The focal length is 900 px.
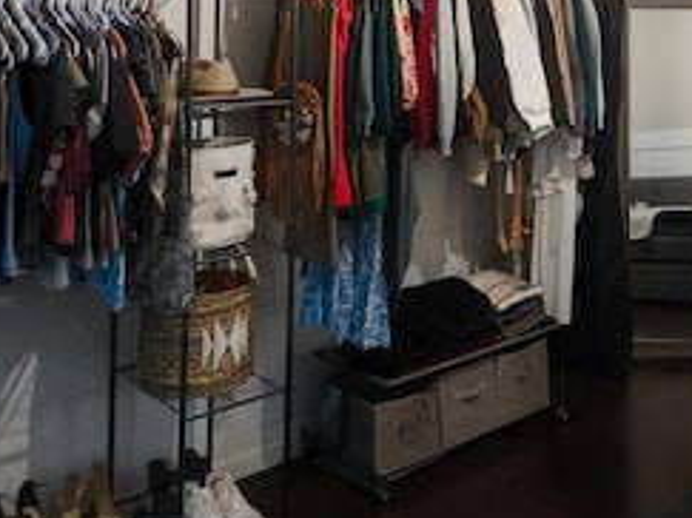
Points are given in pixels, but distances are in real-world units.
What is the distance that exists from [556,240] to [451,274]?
1.53 feet

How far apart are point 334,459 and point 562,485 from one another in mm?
784

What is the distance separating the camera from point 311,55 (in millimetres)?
2793

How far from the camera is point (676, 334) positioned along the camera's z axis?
409 cm

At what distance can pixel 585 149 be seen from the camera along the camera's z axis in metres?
3.52

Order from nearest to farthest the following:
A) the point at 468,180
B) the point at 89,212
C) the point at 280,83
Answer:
1. the point at 89,212
2. the point at 280,83
3. the point at 468,180

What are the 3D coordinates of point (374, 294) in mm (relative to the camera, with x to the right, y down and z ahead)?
(105, 107, 2979)

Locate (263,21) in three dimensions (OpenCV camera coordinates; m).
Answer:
(-0.27, -0.81, 3.11)

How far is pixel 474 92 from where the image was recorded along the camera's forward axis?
2.96 m

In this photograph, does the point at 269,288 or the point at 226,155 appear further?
the point at 269,288

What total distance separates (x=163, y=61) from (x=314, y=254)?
2.40ft

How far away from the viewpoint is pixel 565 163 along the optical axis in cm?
343

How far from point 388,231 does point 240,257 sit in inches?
18.2

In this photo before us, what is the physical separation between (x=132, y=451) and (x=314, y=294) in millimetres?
716

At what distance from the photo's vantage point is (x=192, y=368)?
2656mm

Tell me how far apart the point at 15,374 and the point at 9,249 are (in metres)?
0.63

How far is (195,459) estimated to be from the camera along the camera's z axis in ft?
9.48

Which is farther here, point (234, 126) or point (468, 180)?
point (468, 180)

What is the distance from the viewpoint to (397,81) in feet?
9.13

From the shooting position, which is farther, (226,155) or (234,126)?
(234,126)

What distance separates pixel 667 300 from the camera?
4.19 meters

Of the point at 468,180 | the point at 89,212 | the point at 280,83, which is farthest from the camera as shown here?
the point at 468,180

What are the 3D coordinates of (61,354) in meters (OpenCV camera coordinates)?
(-0.79, 0.26, 2.93)
